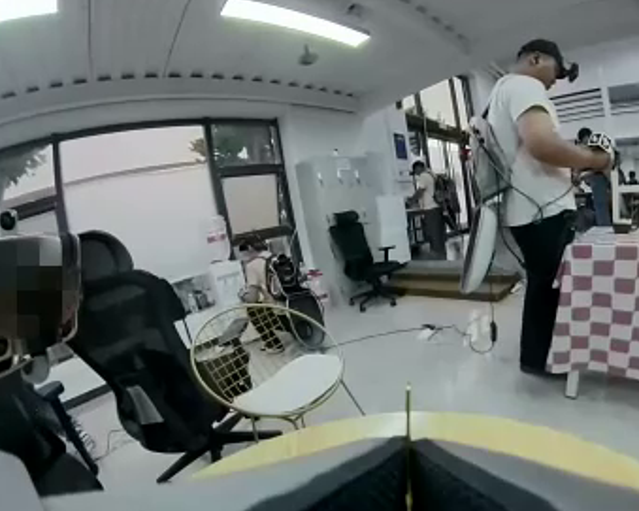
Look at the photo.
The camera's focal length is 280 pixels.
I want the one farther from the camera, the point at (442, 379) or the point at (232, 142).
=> The point at (232, 142).
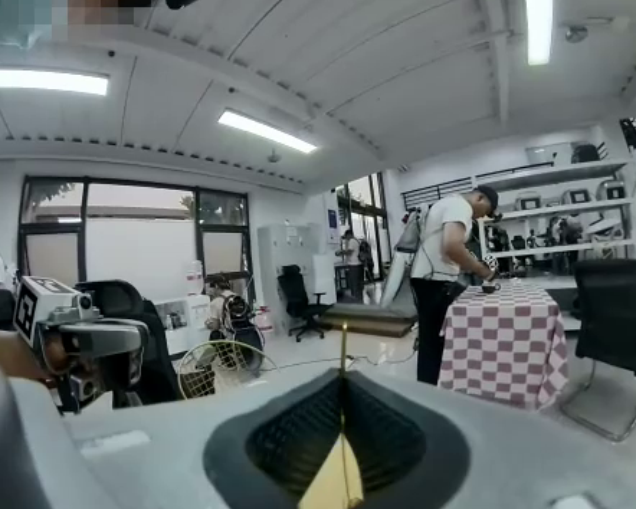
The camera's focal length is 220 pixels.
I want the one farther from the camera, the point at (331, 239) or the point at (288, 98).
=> The point at (331, 239).
